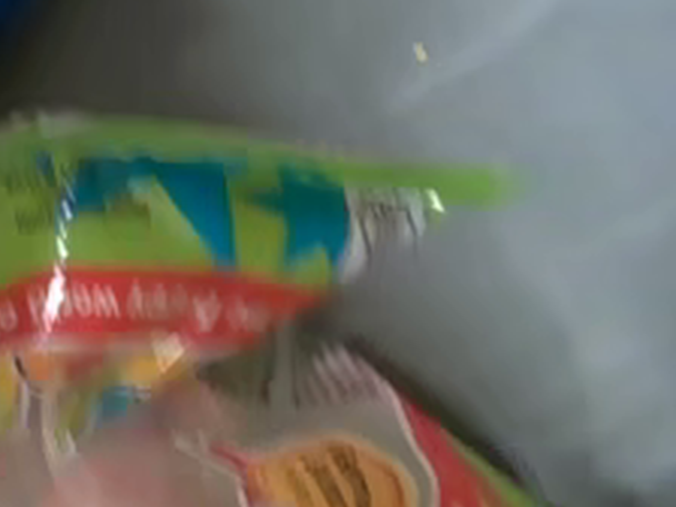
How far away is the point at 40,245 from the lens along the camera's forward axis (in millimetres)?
95

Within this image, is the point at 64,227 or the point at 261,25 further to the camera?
the point at 261,25

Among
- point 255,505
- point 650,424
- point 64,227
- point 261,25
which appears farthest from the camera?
point 650,424

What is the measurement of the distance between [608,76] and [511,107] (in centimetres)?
1.5

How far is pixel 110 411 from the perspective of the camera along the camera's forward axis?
0.349 ft

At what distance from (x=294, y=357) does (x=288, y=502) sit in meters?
0.029

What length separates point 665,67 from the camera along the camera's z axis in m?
0.165

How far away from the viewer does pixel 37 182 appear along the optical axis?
0.309ft

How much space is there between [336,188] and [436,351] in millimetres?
71

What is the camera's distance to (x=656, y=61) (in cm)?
16.4

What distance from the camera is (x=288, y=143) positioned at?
154 millimetres

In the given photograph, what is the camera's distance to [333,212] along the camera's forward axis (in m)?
0.102

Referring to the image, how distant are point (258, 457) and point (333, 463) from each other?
0.40 inches

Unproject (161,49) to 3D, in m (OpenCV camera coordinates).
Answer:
(-0.026, -0.030, 0.145)

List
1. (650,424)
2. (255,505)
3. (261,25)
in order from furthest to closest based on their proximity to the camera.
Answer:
(650,424) → (261,25) → (255,505)

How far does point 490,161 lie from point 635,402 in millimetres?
50

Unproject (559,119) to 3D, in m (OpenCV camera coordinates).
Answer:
(0.032, -0.020, 0.163)

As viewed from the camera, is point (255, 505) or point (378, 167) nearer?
point (255, 505)

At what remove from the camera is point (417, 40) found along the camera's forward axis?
0.508ft

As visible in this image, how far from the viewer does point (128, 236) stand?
0.096 m

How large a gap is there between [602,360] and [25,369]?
0.350 ft

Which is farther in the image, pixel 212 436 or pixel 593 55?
pixel 593 55

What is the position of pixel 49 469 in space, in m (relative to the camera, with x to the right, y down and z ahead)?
(-0.033, 0.025, 0.108)
